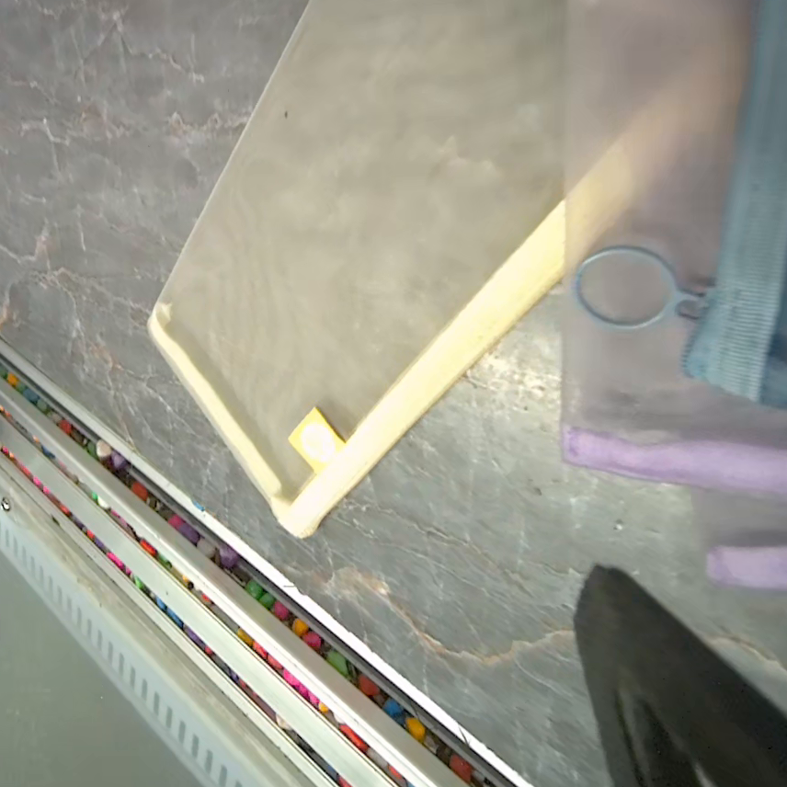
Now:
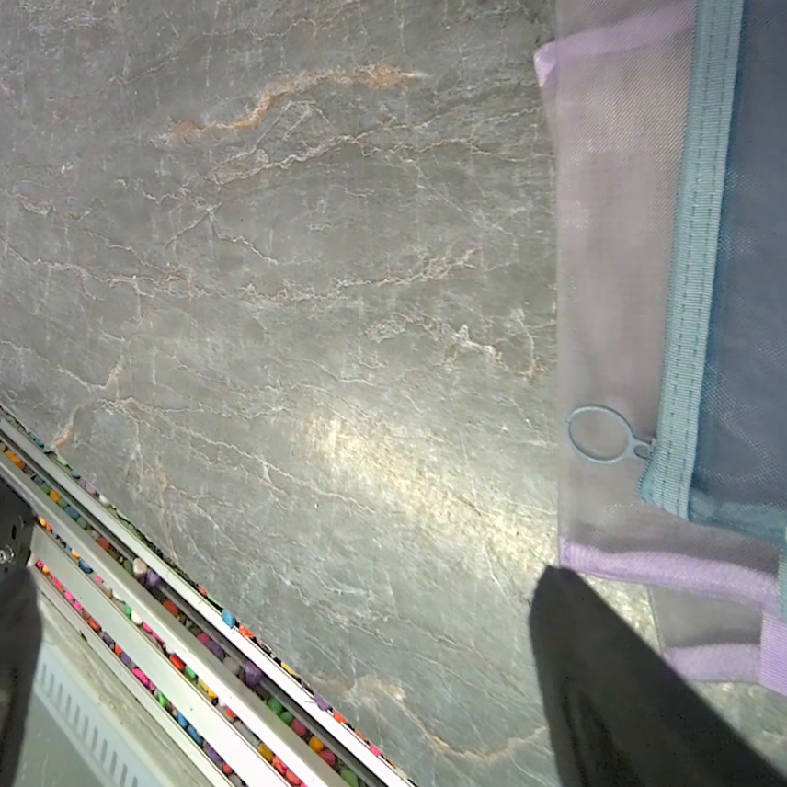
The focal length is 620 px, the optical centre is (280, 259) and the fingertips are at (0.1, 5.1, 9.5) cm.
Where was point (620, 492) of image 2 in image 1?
[653, 363]
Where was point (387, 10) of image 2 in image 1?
out of view
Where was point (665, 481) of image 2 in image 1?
[726, 349]
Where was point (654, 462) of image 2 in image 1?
[709, 323]
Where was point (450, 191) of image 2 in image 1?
out of view
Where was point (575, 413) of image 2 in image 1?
[589, 260]
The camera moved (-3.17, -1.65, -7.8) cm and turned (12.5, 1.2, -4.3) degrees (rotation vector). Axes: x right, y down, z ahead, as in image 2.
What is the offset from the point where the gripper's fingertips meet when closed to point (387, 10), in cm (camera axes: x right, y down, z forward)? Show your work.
In image 1: out of view, so can't triangulate
Depth ≈ 29.9 cm
Right of the camera ≈ 5.2 cm
Down from the camera ≈ -11.2 cm
From the fingertips = (right, down, depth) − fingertips = (5.2, -11.2, 29.9) − (0.1, 5.1, 9.5) = (5.1, -16.3, 20.4) cm
Would closing now pinch that exact spot? no
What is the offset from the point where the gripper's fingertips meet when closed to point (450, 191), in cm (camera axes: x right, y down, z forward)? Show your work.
In image 1: out of view, so can't triangulate
Depth ≈ 27.9 cm
Right of the camera ≈ 7.6 cm
Down from the camera ≈ -2.9 cm
From the fingertips = (right, down, depth) − fingertips = (7.6, -2.9, 27.9) − (0.1, 5.1, 9.5) = (7.5, -8.0, 18.4) cm
Would closing now pinch that exact spot? no
